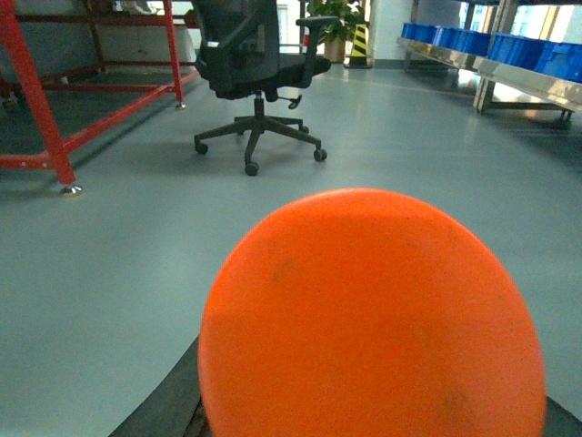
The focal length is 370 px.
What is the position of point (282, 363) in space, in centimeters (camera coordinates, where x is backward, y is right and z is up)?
(-6.5, -0.3, -2.5)

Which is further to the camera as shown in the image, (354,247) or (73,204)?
(73,204)

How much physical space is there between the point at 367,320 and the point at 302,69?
164.6 cm

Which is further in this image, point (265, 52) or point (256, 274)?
point (265, 52)

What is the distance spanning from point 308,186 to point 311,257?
145.5 centimetres

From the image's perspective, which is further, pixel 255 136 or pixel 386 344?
pixel 255 136

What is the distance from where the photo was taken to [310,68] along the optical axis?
156.4 cm

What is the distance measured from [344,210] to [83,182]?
170.4 cm

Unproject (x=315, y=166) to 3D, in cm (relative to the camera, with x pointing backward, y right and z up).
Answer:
(-169.5, 8.0, 27.7)

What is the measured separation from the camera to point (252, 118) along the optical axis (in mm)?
1787

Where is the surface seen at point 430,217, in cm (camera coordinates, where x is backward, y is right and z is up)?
(-7.1, 2.6, 0.2)

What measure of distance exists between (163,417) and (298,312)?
34 millimetres

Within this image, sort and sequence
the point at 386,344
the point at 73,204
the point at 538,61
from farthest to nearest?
the point at 538,61 → the point at 73,204 → the point at 386,344

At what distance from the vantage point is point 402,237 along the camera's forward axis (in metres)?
0.070

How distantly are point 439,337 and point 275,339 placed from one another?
0.030 metres

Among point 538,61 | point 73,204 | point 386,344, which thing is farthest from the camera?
point 538,61

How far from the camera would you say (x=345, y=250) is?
7.0 centimetres

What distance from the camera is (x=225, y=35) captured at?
150.4 centimetres

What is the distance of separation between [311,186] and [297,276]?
1.457 meters

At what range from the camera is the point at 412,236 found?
70 mm

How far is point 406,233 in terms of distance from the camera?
7.0 centimetres

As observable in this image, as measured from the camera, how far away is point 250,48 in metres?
1.476

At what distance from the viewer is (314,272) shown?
6.9cm
